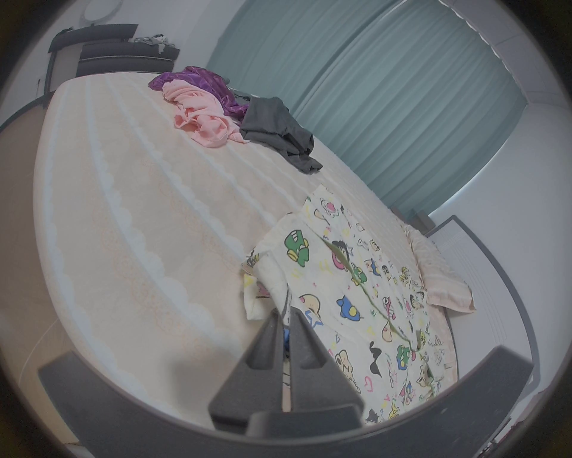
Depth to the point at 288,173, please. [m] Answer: I'd say 0.354 m.
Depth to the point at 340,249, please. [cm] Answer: About 24.5 cm.
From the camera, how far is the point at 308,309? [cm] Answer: Around 14.8 cm.
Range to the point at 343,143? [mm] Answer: I'd say 1328 mm.
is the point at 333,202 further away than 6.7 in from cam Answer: Yes.
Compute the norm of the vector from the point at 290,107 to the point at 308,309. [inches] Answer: approx 69.1 in
